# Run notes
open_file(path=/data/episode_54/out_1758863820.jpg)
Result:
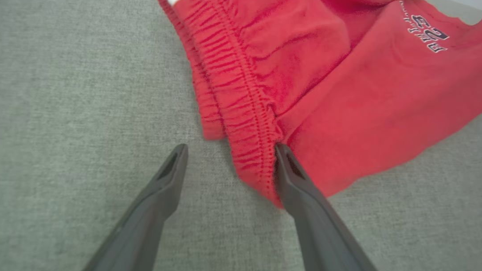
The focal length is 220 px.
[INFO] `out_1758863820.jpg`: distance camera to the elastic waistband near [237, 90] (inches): 3.6
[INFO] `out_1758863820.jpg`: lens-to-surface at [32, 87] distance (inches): 3.7
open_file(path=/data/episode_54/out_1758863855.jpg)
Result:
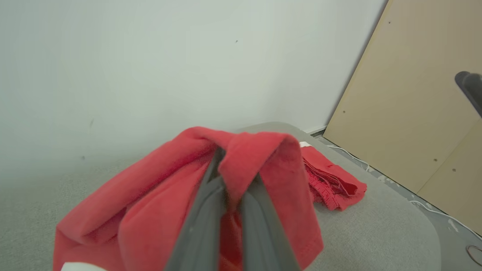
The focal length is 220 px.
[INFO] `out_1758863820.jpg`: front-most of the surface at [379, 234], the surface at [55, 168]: surface at [55, 168]
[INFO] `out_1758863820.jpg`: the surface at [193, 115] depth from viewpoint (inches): 4.3
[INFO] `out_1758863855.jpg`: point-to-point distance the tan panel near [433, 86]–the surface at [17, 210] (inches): 59.9
